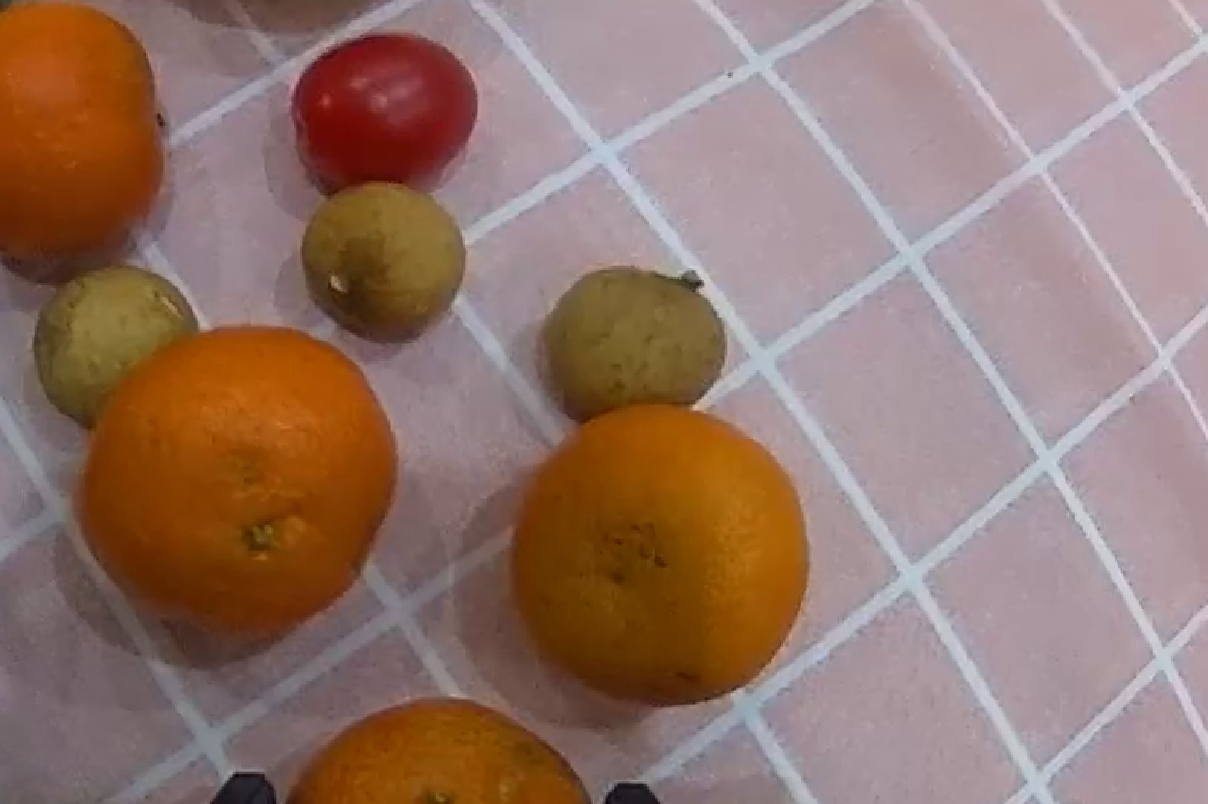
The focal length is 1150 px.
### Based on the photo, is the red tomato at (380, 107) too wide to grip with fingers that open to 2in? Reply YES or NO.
NO.

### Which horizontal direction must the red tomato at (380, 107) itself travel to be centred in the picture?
Right.

